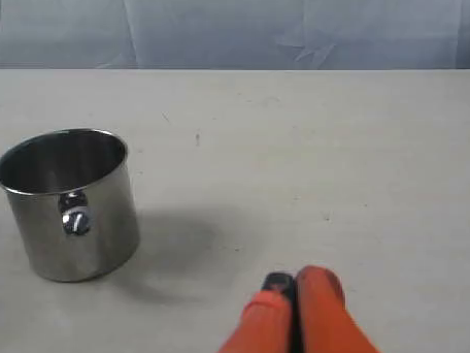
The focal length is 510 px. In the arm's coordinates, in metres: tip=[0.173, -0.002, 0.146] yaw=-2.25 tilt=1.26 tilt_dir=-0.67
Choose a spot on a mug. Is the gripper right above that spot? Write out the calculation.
Mug: pixel (67, 204)
Going straight down, the gripper lands: below the image
Offset right in the image: about -0.142 m
Offset up in the image: about 0.163 m
Image right, in the arm's axes = (cos(yaw), sin(yaw)) = (cos(-2.25), sin(-2.25)) = (-0.628, -0.778)
Image up, in the arm's axes = (-sin(yaw), cos(yaw)) = (0.778, -0.628)
Move = offset right * image right + offset up * image up = -0.142 * (-0.628, -0.778) + 0.163 * (0.778, -0.628) = (0.216, 0.008) m
New position = tip + move = (0.173, -0.002) + (0.216, 0.008) = (0.389, 0.006) m
Length of the move = sqrt(0.216^2 + 0.008^2) = 0.216 m
Lined up (within 0.02 m)? 0.216 >= 0.02, so no
